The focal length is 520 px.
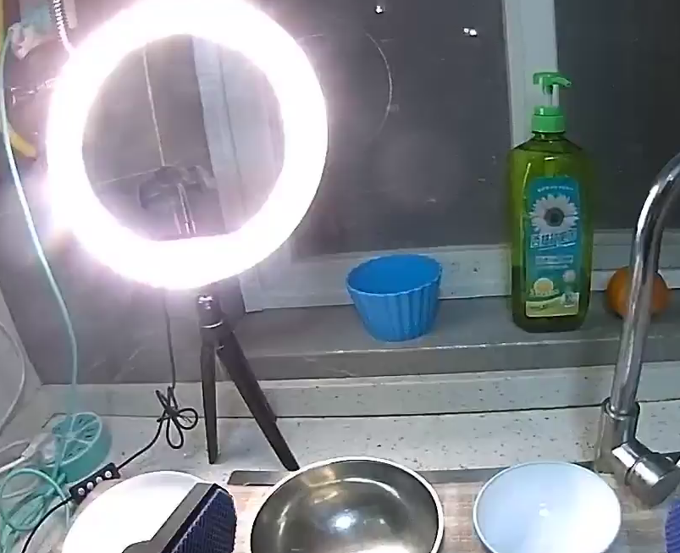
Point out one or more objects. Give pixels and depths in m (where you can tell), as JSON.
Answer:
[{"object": "white bowl", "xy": [547, 523], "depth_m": 0.340}, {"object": "orange", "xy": [657, 295]}, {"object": "big steel bowl", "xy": [348, 542], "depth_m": 0.366}, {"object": "white plate", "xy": [124, 528], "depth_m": 0.445}]

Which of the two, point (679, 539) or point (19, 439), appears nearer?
point (679, 539)

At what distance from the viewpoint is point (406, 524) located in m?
0.35

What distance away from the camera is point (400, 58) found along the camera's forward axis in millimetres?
572

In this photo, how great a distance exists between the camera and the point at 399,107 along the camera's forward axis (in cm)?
59.7

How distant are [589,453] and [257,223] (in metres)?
0.40

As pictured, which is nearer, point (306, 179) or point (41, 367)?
point (306, 179)

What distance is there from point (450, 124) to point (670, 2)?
1.054ft

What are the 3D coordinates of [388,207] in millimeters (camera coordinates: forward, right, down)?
(651, 59, -87)

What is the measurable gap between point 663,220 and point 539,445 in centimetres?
29.2

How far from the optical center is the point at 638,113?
1.791ft

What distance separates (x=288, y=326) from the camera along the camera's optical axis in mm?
663

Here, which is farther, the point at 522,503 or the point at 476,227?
the point at 476,227

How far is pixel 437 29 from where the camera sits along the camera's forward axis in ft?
1.80

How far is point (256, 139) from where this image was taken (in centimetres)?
63.0

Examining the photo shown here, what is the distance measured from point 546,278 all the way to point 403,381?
19.6cm

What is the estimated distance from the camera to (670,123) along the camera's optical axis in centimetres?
54.4

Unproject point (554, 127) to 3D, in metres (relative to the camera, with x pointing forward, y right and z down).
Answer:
(0.476, 0.205, -0.154)
